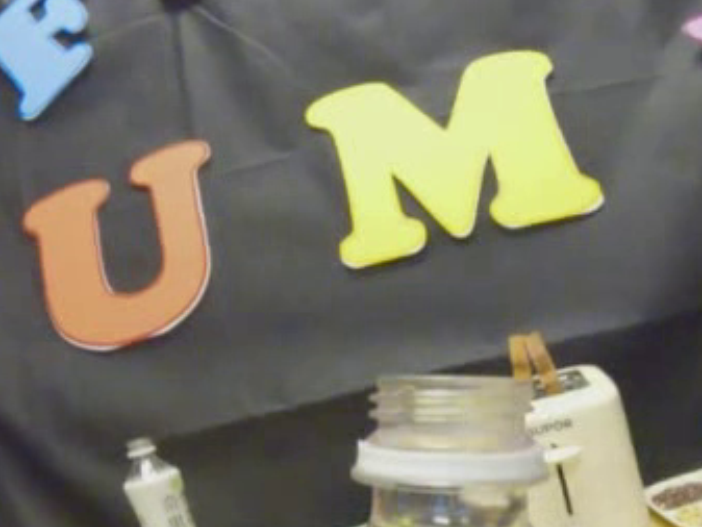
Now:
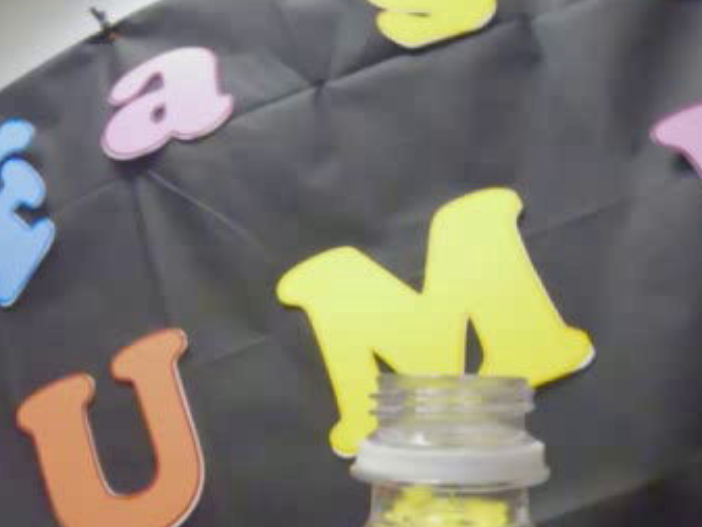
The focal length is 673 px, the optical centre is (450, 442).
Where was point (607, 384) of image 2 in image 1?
[612, 228]
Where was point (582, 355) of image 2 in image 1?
[591, 200]
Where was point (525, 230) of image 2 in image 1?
[553, 89]
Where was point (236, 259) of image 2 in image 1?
[269, 84]
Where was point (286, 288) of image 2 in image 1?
[315, 113]
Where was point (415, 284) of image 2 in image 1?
[441, 121]
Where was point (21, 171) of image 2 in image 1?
[66, 2]
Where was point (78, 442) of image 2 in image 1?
[83, 243]
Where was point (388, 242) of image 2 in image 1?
[420, 83]
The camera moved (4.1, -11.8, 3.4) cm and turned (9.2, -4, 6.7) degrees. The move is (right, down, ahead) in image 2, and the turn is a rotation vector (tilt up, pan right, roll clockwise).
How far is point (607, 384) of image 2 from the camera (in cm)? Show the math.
Match in image 1: (612, 228)
Lens distortion: too large to triangulate
Depth by eye ≈ 75.2 cm
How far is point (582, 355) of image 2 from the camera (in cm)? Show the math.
Match in image 1: (591, 200)
Lens distortion: too large to triangulate
Depth by eye ≈ 75.6 cm
